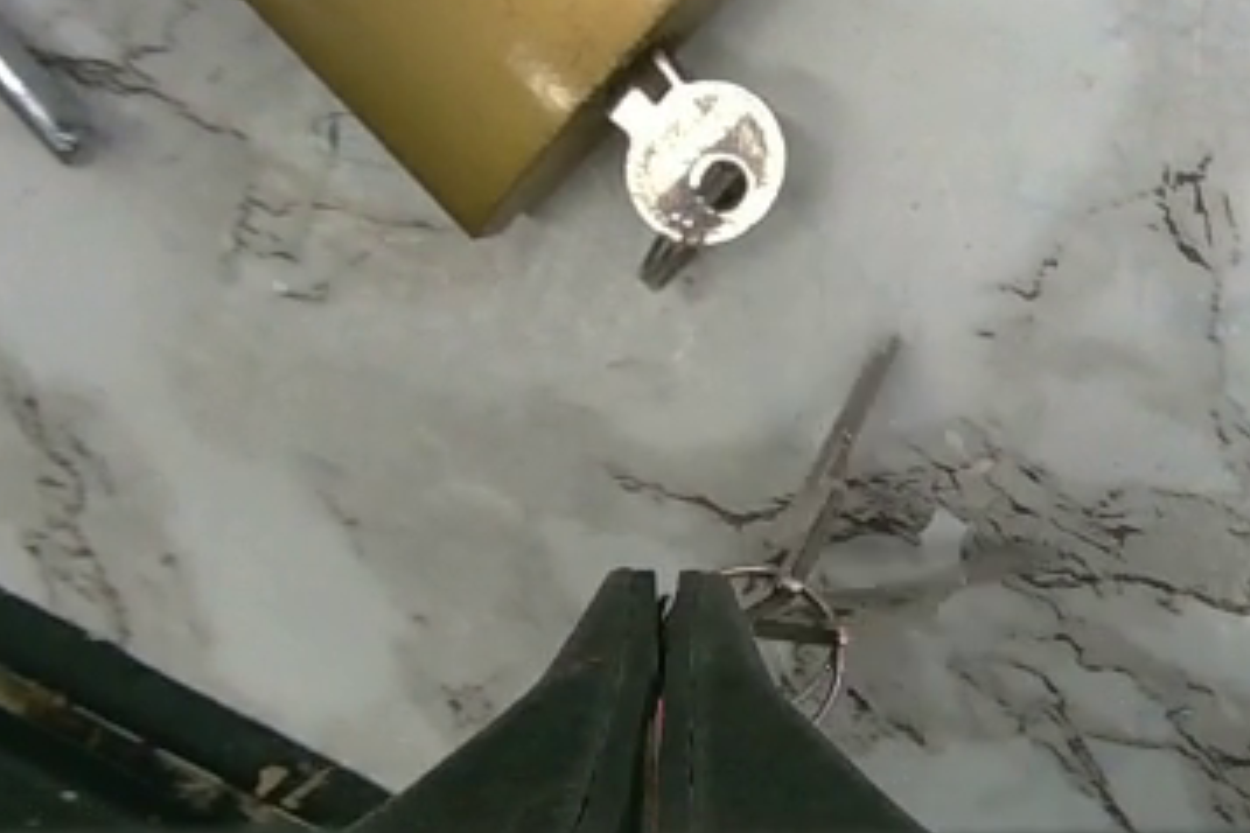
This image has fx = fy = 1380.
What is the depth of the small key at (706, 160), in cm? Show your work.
Real size ≈ 1.9 cm
Edges: (629, 176), (783, 146)
Apparent size = √((783 − 629)² + (176 − 146)²) = 157 px
Depth = focal length × real size / apparent size = 1380 × 1.9 / 157 = 16.7 cm
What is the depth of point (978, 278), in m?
0.171
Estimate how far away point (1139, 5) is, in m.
0.161
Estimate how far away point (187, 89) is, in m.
0.183
